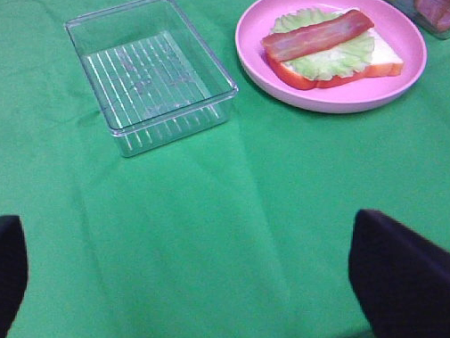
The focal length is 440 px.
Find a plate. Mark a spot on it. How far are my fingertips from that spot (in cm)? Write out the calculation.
Where the fingertips would meet: pixel (186, 243), depth ≈ 12.1 cm
Plate: pixel (365, 94), depth ≈ 47.9 cm
Forward = object depth - fingertip depth = 47.9 - 12.1 = 35.8 cm
Right of the fingertips ≈ 19.3 cm
Down from the fingertips ≈ -6.8 cm
Straight-line distance = √(forward² + right² + down²) = √(35.8² + 19.3² + (-6.8)²) = 41.2 cm
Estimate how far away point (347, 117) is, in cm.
46.7
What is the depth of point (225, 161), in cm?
43.6
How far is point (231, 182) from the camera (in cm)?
41.9
